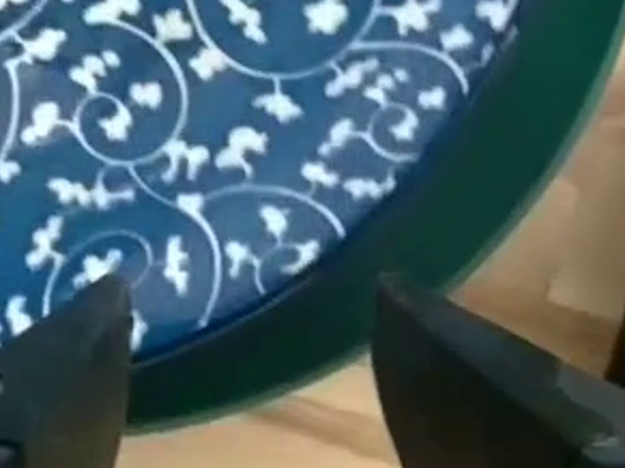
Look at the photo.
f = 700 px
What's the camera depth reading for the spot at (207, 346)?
140 millimeters
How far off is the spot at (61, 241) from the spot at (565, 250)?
131 millimeters
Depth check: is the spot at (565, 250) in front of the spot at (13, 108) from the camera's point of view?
no
